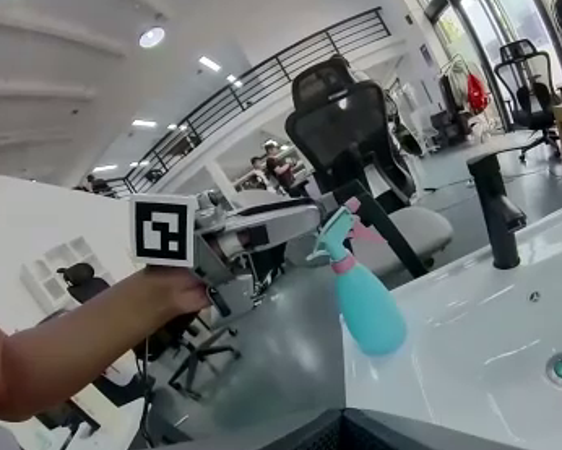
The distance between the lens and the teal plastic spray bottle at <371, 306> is 1.0 feet.
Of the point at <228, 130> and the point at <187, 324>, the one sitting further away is the point at <228, 130>.
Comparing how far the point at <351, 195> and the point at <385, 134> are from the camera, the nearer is the point at <351, 195>.
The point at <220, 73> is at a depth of 22.9 feet.
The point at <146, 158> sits 22.5 feet from the camera.
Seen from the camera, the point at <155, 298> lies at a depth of 0.8 feet.
